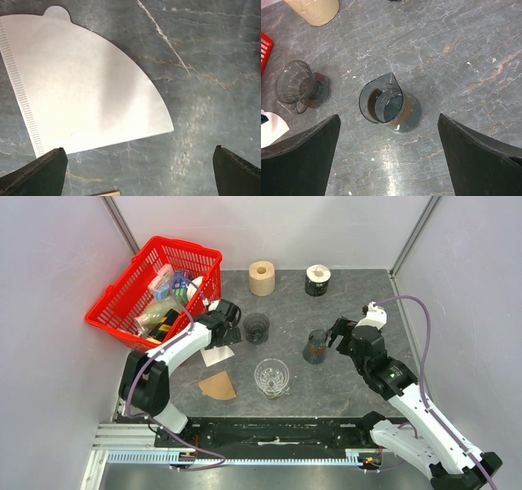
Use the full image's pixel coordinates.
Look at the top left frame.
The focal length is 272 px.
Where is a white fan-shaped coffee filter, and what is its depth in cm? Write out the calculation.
Position in the image: (79, 89)
Endpoints: (58, 6), (105, 145)
Size in pixels = √((105 - 58)² + (145 - 6)²) = 147 px
Physical size ≈ 11.3 cm
Distance = focal length · physical size / size in pixels = 272 · 11.3 / 147 = 20.9 cm
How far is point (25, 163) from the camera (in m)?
0.23
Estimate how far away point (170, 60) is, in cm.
20.7
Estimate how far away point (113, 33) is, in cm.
20.0
